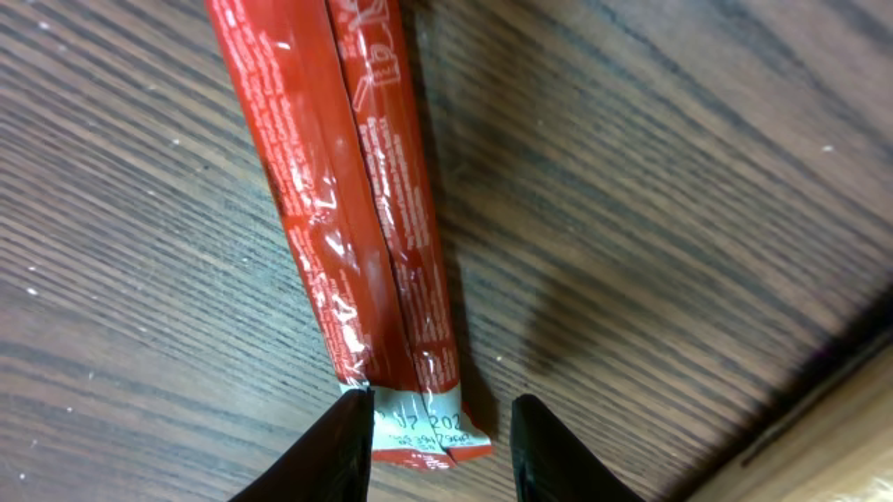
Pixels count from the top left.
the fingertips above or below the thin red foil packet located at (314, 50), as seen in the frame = below
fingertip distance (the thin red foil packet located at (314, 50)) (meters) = 0.073
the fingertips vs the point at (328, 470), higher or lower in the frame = higher
